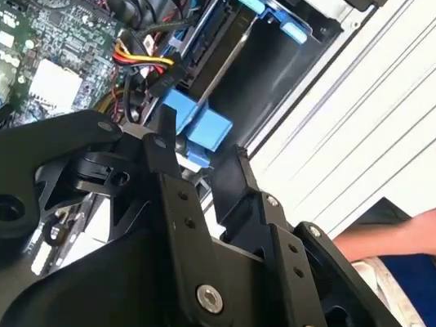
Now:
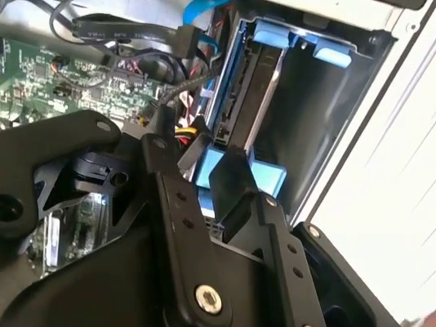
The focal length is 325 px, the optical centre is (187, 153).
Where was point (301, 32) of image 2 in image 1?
[274, 5]
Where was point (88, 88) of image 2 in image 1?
[47, 9]
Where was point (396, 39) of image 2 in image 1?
[342, 30]
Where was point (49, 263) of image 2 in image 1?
out of view
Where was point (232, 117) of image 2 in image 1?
[199, 64]
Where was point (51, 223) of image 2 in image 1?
out of view
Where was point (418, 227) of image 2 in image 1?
[309, 208]
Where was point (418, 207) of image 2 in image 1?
[313, 191]
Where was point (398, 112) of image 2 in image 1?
[318, 107]
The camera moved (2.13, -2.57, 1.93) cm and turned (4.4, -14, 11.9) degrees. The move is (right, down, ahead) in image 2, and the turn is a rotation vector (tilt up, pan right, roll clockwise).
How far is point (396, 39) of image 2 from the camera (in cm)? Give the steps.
Match in image 1: (342, 30)
Lens distortion: small
With the camera's turn undone = (342, 30) rotated by (-4.4, 14, -11.9) degrees = (415, 0)
Disparity in y = 0 - 39 = -39 px
Pixels from centre = 0 - 153 = -153 px
Depth = (focal length * move down - pixels from centre * move ahead) / disparity = (325 * (-2.57) - (-153) * 1.93) / (-39) = (-835.25 - (-295.29)) / (-39) = -539.96 / (-39) = 13.8 cm
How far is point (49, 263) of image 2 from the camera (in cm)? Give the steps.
Match in image 1: out of view, so can't triangulate
Depth by eye: about 35.1 cm
